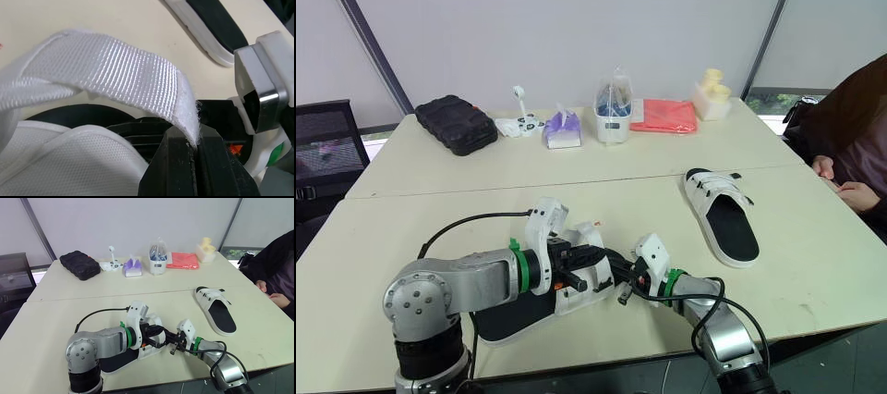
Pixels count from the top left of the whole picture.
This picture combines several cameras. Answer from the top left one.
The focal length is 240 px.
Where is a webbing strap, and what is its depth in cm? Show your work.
Location: (111, 69)
Edges: (0, 70), (192, 95)
Size in the image = sqrt((192 - 0)^2 + (95 - 70)^2) = 194 px
Real size ≈ 6.0 cm
Distance from the camera = focal length * real size / size in the image = 240 * 6.0 / 194 = 7.4 cm
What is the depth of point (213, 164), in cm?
6.7
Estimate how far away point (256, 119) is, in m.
0.134
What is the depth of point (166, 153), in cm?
7.1
